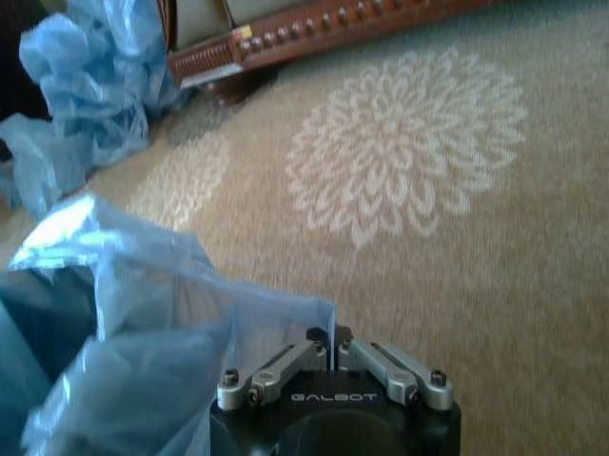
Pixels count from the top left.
the camera and the spot at pixel (368, 275) less than 110 centimetres apart?
Answer:
Yes.
Would you say the spot at pixel (250, 216) sits under 30 centimetres away from the camera?
Answer:
No.
Is it the spot at pixel (326, 218) or the spot at pixel (163, 172) that's farther from the camera?
Answer:
spot at pixel (163, 172)
Can you tell how far the spot at pixel (570, 422) is from the camera in cm? Roughly is fine.
Answer:
28
distance from camera to the spot at pixel (559, 433) in cm? Roughly is fine.
Answer:
28
